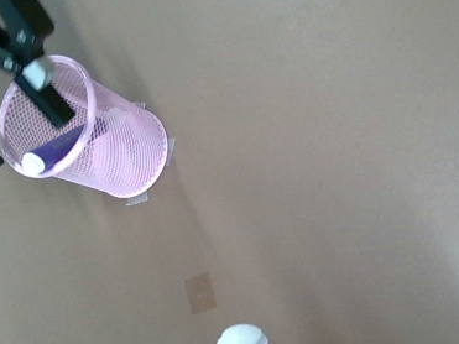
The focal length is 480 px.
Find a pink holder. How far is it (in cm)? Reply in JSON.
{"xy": [118, 157], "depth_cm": 35.9}
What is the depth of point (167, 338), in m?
0.393
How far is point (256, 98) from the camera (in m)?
0.388
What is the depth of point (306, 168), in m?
0.367
